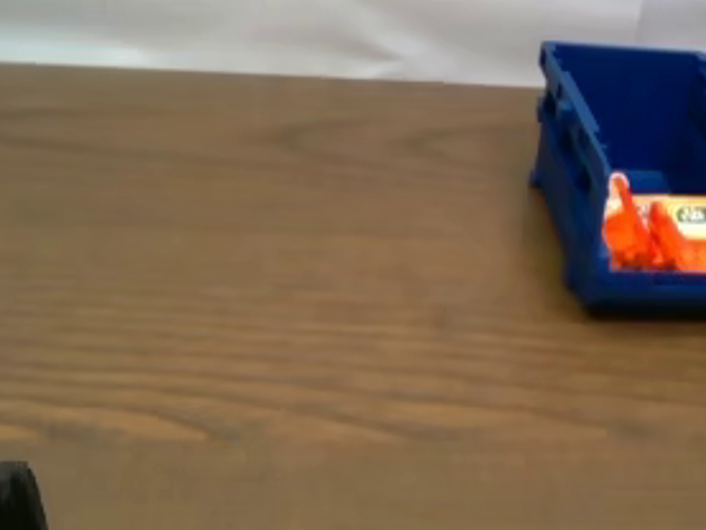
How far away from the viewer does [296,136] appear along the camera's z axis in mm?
532

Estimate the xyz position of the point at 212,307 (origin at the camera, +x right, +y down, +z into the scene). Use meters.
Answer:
(-0.063, 0.019, 0.391)

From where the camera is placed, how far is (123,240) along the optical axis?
1.416 ft

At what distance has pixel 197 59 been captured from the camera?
23.66 inches

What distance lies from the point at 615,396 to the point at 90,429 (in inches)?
8.37

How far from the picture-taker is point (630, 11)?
0.57 metres

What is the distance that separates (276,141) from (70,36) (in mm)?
185

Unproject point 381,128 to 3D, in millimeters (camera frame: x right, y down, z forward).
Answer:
(20, -91, 547)

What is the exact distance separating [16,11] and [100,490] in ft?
1.33

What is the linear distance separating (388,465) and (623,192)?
201 millimetres

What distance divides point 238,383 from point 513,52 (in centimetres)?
35.3

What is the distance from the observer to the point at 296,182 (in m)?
0.49

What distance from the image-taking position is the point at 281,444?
0.33 meters

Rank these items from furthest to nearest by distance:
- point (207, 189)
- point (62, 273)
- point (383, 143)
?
point (383, 143)
point (207, 189)
point (62, 273)

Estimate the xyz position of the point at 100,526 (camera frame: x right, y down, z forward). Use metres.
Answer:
(-0.085, 0.089, 0.296)

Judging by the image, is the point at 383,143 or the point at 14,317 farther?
the point at 383,143

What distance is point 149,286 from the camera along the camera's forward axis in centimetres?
40.2

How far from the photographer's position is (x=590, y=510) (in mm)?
301

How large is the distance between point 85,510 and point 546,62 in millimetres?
312

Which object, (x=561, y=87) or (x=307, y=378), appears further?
(x=561, y=87)

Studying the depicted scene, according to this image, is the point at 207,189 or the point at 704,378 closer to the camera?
the point at 704,378

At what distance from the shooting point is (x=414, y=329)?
38.1 cm

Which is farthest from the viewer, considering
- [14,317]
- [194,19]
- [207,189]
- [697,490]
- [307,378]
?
[194,19]
